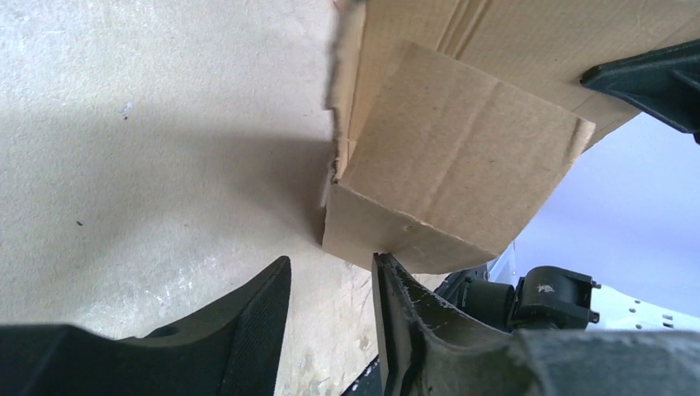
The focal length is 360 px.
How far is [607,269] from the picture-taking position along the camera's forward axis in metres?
0.63

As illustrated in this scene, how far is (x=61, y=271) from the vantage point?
0.471 ft

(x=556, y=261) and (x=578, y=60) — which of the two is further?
(x=556, y=261)

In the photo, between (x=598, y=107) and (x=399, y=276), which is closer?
(x=399, y=276)

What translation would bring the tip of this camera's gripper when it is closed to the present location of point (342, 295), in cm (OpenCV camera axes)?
(-0.3, 5.3, 14.3)

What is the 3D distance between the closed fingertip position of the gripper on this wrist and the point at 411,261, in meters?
0.04

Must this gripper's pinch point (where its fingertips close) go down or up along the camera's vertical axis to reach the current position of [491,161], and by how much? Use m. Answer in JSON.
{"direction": "up", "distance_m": 0.037}

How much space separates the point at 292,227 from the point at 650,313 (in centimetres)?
37.8

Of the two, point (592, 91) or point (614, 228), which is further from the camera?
point (614, 228)

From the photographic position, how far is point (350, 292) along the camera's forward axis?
29.9 cm

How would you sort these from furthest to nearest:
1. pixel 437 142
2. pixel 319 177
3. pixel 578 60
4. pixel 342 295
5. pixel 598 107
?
1. pixel 342 295
2. pixel 319 177
3. pixel 598 107
4. pixel 578 60
5. pixel 437 142

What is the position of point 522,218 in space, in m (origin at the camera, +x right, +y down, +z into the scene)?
(0.055, 0.006, 0.116)

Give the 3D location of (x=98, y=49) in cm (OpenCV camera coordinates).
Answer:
(-11.2, -6.6, 15.3)

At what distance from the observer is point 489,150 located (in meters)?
0.11

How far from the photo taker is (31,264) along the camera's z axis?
0.14 meters

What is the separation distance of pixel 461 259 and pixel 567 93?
5.11 inches

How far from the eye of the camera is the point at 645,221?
1.902 ft

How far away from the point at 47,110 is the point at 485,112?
0.17 metres

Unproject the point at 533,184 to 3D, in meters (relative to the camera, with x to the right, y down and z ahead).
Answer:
(0.057, -0.005, 0.114)

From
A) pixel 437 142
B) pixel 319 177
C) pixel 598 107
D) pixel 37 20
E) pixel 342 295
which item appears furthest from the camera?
pixel 342 295

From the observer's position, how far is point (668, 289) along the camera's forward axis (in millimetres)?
587

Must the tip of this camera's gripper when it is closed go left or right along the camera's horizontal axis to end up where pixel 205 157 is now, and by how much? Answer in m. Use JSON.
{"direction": "left", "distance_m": 0.074}

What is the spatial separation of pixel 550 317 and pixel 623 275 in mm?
357

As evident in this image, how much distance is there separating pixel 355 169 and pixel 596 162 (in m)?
0.63

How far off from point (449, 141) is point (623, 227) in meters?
0.65

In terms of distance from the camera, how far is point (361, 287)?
312 mm

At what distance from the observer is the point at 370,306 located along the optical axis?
324 millimetres
